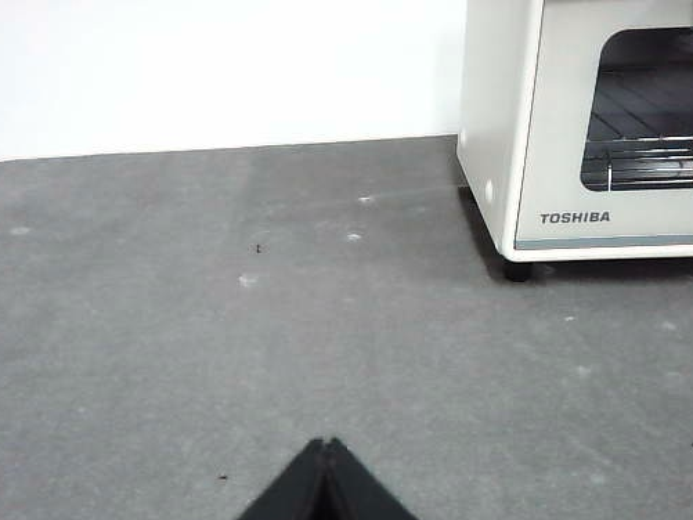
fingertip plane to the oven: 27.1 cm
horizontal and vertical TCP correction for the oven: 18.5 cm to the right / 2.8 cm up
